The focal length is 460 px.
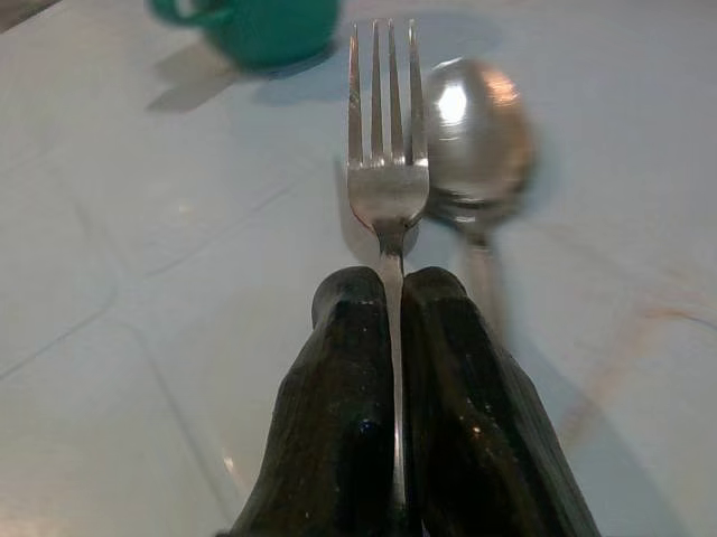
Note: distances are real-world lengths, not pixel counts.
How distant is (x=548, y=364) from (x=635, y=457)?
2.3cm

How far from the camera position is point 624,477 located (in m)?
0.085

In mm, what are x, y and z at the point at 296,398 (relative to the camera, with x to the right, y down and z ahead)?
(-9, 19, 64)

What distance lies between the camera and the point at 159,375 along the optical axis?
0.111 m

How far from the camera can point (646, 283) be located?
0.377 ft

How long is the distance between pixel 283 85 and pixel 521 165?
12.7 centimetres

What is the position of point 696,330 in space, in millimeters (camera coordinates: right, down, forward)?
(78, 16, 105)

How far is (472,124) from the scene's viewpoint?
14.2cm

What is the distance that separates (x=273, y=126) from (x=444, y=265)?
107 mm

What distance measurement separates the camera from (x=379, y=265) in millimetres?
122

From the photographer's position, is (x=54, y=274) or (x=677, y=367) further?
(x=54, y=274)

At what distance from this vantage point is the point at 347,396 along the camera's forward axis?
62mm

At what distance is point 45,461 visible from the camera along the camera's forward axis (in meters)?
0.100

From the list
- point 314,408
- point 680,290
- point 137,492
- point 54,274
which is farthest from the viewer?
point 54,274

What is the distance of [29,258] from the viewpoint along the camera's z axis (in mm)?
148

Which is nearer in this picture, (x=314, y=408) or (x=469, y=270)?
(x=314, y=408)

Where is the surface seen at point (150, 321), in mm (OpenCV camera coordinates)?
(-57, 16, 124)

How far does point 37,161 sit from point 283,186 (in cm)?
11.8

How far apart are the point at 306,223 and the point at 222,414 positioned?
0.062 meters

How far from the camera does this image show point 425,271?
10.1 cm

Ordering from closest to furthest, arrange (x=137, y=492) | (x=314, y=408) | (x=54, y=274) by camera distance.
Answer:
(x=314, y=408) < (x=137, y=492) < (x=54, y=274)
